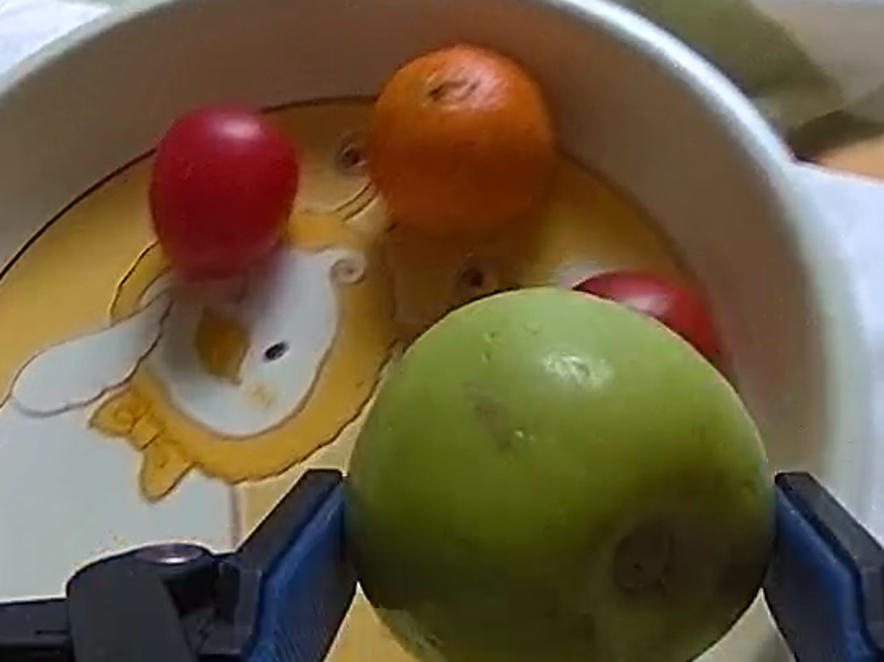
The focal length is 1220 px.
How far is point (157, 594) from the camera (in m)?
0.092
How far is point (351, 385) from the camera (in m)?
0.218
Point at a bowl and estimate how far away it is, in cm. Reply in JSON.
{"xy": [12, 240], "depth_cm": 23.8}
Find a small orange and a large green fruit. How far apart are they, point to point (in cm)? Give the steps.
Small orange: pixel (455, 144), depth ≈ 21.7 cm
Large green fruit: pixel (555, 475), depth ≈ 11.7 cm
Difference in the image plane ≈ 4.1 cm
Depth difference = 21.7 - 11.7 = 10.0 cm
Total distance = √(difference in the image plane² + depth difference²) = √(4.1² + 10.0²) = 10.8 cm
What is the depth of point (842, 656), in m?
0.101
